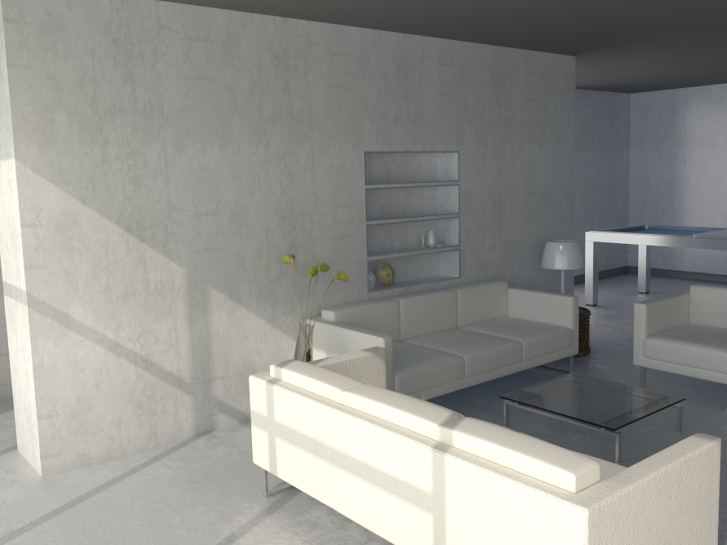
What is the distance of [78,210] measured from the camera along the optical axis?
3.83 metres

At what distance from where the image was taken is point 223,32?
13.9ft

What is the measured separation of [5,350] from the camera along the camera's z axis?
5201 mm

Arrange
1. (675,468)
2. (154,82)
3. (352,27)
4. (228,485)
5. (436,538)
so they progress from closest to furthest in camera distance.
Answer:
(675,468), (436,538), (228,485), (154,82), (352,27)

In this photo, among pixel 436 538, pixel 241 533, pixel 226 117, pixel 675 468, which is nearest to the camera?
pixel 675 468

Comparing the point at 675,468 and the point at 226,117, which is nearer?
the point at 675,468

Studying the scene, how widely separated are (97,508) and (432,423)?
5.98 ft

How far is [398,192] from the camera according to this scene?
548cm

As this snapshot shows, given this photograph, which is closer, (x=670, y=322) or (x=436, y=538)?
(x=436, y=538)

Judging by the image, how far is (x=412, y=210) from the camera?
5580mm

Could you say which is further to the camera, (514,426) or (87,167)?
(514,426)

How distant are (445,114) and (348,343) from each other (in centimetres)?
204

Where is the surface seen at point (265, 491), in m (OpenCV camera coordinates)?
(-0.47, 1.05, 3.49)

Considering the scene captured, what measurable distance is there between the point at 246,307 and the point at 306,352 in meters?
0.54

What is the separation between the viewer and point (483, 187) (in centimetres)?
574

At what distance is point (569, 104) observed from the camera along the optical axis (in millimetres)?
6335

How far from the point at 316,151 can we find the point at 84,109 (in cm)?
148

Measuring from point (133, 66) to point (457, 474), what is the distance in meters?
2.82

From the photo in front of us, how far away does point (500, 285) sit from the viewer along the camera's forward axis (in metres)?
5.62

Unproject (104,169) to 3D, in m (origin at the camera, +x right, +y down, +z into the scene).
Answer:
(-1.38, -0.55, 3.89)

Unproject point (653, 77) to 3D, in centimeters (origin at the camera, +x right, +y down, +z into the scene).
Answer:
(327, -220, 806)

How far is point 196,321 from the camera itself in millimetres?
4305

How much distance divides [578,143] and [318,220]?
5490mm
